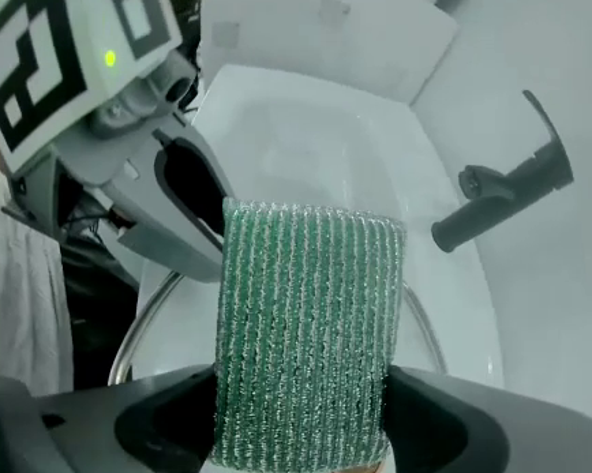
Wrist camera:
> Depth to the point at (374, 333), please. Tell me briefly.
The point at (374, 333) appears at a camera distance of 6.8 cm.
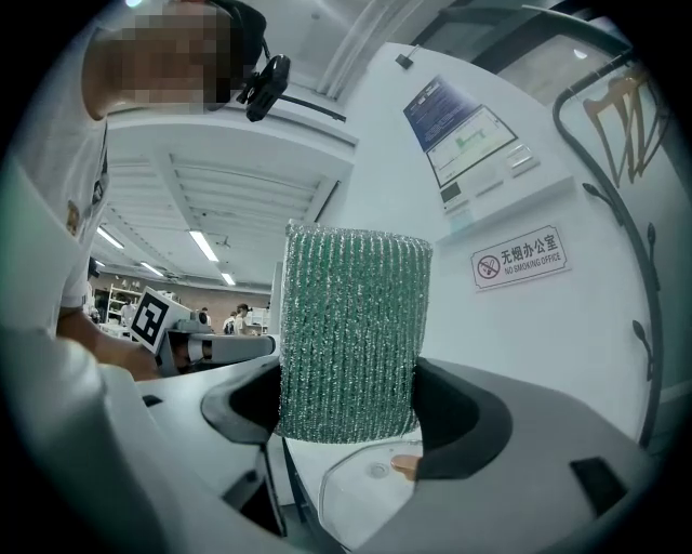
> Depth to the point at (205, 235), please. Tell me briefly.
The point at (205, 235) appears at a camera distance of 222.7 cm.
